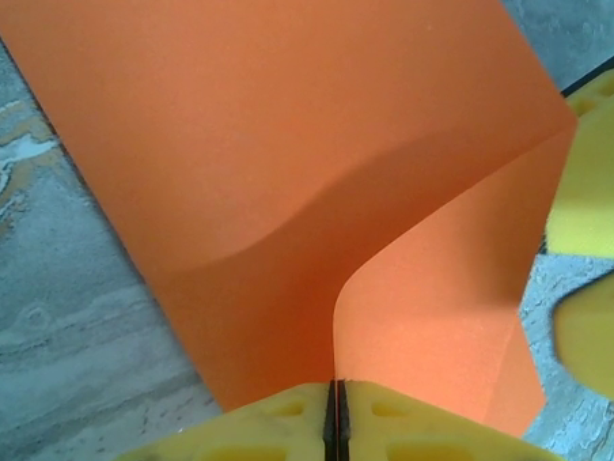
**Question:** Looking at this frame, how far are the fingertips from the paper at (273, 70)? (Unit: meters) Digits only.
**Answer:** 0.068

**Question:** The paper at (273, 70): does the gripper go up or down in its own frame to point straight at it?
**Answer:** up

